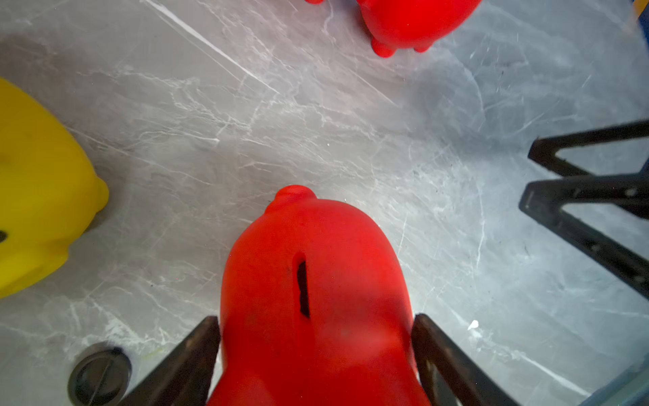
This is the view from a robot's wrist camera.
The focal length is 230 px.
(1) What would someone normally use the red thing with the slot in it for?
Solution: Saving coins
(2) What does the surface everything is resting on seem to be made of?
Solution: It looks like grey marble, or something patterned to look like it.
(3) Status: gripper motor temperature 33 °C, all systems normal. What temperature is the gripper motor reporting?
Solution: The gripper motor is reporting 33 °C.
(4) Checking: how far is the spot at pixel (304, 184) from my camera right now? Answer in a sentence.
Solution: The picture puts the spot at pixel (304, 184) at a depth of 8.2 inches.
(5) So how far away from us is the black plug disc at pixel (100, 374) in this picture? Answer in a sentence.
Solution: The black plug disc at pixel (100, 374) sits 6.1 inches from the camera.
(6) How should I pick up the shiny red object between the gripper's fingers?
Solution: Grip it evenly on both rounded sides so the smooth surface doesn't slip.
